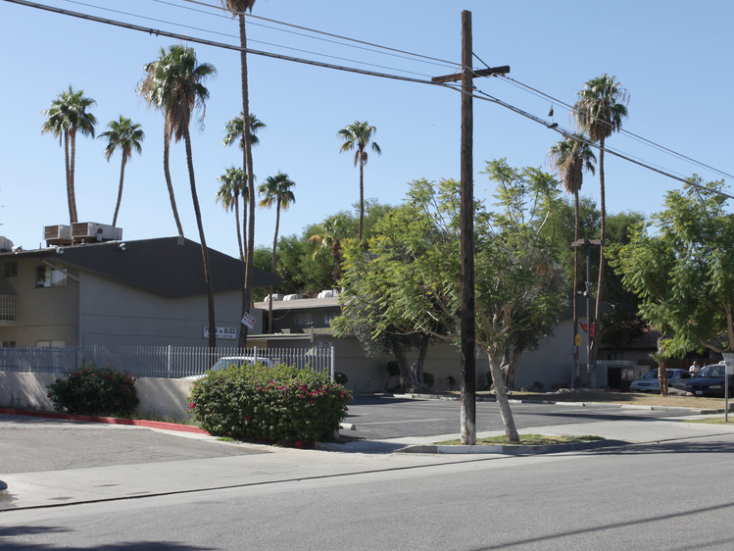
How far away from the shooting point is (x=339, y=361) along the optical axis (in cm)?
4087

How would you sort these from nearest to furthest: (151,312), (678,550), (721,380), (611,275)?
(678,550)
(151,312)
(721,380)
(611,275)

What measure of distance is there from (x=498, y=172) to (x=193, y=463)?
8.97 m

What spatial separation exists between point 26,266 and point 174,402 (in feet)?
47.2

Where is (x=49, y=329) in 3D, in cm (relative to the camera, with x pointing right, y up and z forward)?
(-1167, -200, 3369)

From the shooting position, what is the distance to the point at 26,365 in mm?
27199

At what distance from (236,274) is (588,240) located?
760 inches

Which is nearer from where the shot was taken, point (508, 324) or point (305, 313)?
point (508, 324)

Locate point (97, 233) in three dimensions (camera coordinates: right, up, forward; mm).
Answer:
(-10609, 1636, 36022)

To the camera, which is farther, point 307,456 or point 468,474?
point 307,456

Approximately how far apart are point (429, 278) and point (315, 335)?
20.3 meters

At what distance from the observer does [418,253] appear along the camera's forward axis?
67.0 feet

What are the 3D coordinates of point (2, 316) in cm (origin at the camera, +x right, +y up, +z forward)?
(-1367, -153, 3430)

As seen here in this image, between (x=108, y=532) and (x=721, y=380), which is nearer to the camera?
(x=108, y=532)

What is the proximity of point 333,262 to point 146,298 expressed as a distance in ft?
116

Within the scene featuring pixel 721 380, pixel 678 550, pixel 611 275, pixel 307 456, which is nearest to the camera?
pixel 678 550

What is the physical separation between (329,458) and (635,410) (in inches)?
796

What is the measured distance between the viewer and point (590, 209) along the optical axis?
73093 millimetres

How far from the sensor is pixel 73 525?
986 centimetres

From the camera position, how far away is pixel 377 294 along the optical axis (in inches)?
840

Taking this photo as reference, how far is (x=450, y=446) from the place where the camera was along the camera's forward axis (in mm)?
19446

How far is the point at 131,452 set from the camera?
57.3 ft

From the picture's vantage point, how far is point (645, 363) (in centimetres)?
6596
